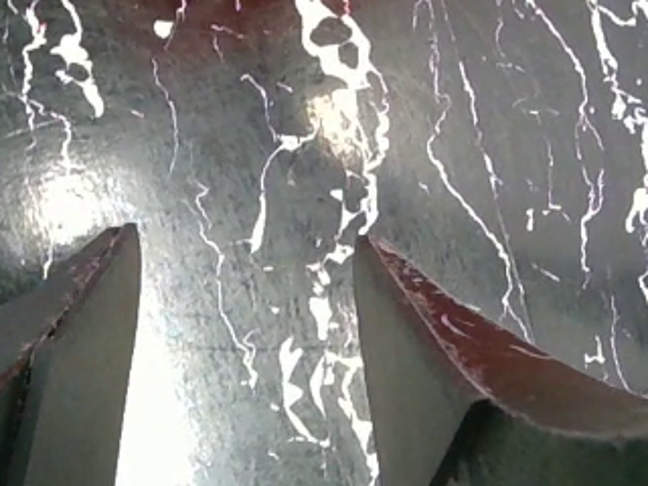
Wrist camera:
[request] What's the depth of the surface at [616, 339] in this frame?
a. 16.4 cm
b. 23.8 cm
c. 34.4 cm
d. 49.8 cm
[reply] c
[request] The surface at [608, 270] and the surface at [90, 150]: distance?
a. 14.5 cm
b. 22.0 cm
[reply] b
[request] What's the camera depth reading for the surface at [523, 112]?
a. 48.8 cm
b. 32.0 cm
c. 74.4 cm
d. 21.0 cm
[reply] b
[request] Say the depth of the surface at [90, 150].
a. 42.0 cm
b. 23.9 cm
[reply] b
